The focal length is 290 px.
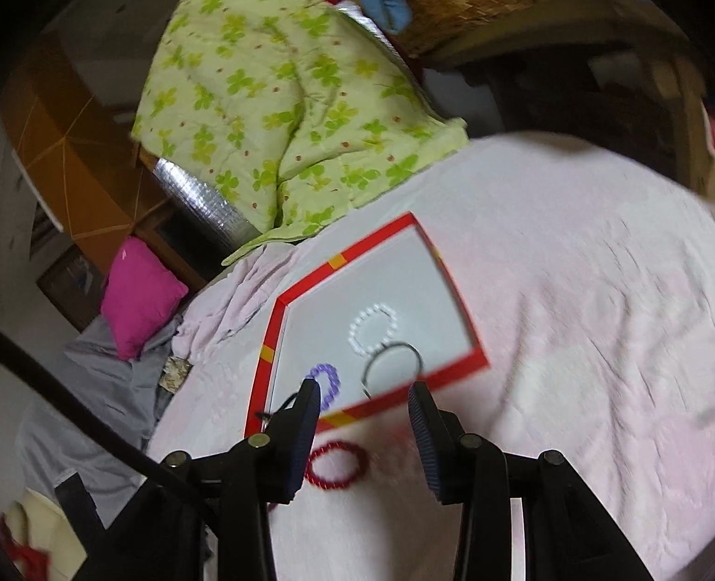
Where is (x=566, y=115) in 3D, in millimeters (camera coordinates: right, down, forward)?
(601, -528, 539)

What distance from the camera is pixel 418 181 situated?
56.0 centimetres

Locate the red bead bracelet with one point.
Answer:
(338, 465)

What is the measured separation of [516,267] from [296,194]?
74.7 centimetres

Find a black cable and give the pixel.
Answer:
(79, 412)

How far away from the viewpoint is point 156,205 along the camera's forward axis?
0.901 metres

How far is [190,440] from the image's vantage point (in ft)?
1.323

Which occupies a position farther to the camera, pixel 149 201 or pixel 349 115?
pixel 149 201

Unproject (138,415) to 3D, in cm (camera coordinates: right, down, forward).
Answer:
(-66.8, 35.9, 60.5)

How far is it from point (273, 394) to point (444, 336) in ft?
0.743

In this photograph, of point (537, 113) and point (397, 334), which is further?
point (537, 113)

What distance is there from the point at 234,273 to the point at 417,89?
30.01 inches

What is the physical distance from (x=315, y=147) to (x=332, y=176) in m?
0.118

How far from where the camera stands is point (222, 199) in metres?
0.980

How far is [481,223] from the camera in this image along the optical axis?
1.099 ft

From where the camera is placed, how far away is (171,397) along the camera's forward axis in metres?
0.657

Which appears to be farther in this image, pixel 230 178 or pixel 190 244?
pixel 190 244

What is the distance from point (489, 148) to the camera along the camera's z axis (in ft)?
1.601

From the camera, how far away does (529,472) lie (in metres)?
0.058
